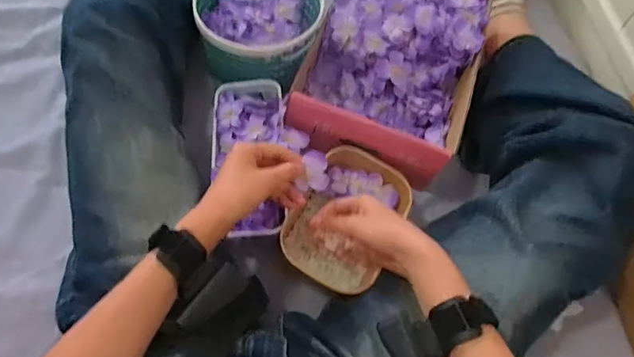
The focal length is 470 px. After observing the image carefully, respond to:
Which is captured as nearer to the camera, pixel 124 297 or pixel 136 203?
pixel 124 297

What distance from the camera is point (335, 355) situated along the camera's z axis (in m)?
0.44

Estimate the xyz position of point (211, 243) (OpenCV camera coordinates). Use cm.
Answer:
(-9.8, 5.9, 42.8)

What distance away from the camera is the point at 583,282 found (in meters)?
0.52

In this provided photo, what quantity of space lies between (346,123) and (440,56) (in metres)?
0.18

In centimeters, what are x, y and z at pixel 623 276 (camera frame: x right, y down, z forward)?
(34.1, 10.8, 57.4)

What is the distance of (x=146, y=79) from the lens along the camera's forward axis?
1.657 feet

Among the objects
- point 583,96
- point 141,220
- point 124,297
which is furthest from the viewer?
point 583,96

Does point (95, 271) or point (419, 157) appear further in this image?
point (419, 157)

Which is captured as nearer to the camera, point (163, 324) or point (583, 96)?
point (163, 324)

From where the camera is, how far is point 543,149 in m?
0.55

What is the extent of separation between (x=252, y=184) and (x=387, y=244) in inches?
5.59

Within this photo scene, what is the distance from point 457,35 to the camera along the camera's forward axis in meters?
0.64

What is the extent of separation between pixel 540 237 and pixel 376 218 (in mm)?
160

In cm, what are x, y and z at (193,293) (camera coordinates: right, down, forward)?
(-11.1, 10.1, 41.6)

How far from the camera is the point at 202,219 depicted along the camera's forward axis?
417 millimetres

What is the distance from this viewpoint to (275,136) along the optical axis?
22.26 inches

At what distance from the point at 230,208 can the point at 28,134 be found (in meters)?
0.40

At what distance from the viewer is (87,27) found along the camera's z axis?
498mm

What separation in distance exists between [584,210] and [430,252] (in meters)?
0.17

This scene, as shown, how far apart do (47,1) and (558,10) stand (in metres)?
0.89

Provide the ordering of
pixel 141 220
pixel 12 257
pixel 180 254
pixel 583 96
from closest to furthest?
pixel 180 254 < pixel 141 220 < pixel 12 257 < pixel 583 96

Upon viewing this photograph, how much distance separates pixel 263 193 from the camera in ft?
1.50
